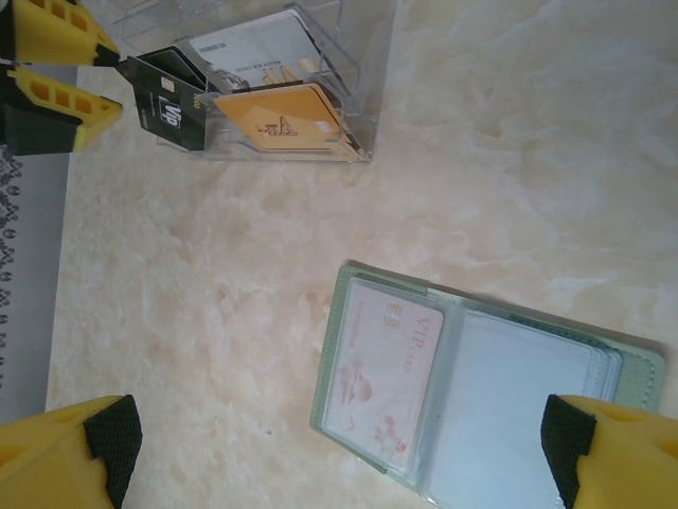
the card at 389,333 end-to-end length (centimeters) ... 8.8
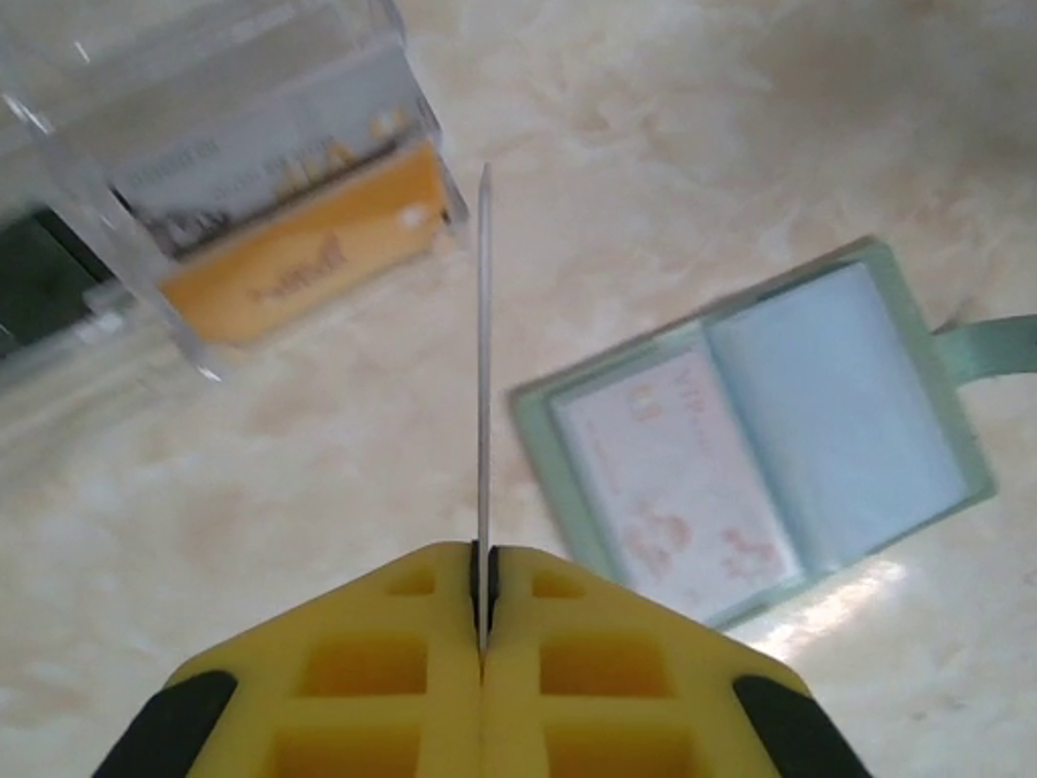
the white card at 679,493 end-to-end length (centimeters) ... 8.7
